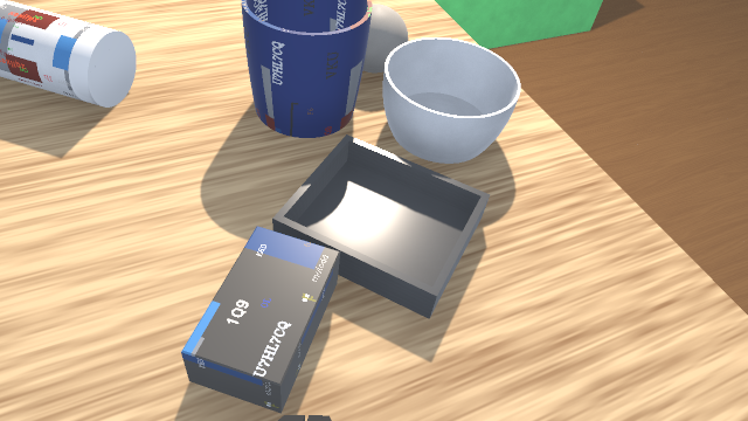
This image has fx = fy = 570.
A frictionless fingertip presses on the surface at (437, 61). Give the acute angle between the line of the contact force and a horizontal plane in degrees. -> 7
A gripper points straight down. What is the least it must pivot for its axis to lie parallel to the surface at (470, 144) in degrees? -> 12
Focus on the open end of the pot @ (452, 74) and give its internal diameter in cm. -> 10
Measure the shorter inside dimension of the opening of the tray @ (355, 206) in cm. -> 9
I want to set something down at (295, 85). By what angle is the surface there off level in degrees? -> 87
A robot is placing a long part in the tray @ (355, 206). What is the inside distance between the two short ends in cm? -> 10
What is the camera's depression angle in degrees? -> 47
